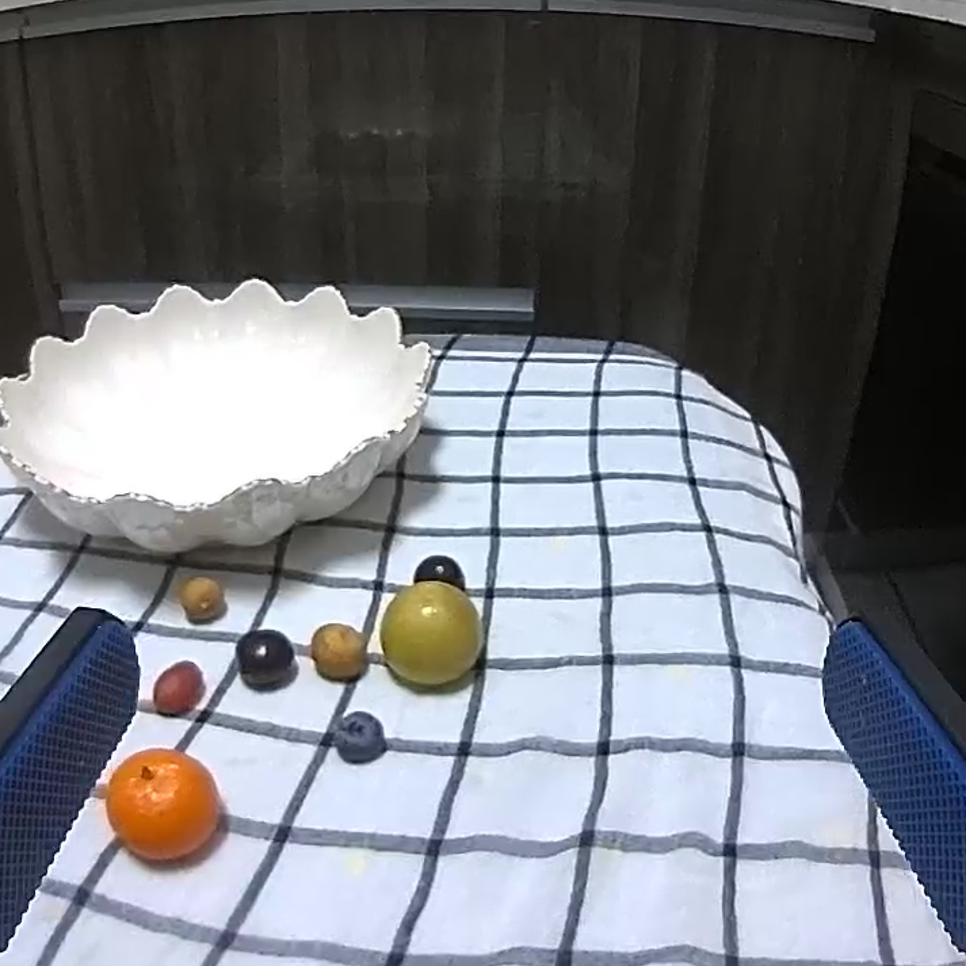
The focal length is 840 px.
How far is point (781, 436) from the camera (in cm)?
99.4
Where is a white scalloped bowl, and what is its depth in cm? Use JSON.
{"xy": [195, 419], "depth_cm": 57.2}
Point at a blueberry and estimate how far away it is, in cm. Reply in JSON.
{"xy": [361, 737], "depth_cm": 32.8}
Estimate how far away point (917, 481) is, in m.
0.783
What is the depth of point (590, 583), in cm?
43.6
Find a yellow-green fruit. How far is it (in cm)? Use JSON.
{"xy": [428, 627], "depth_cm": 36.0}
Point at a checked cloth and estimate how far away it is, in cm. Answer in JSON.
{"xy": [609, 927], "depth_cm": 25.1}
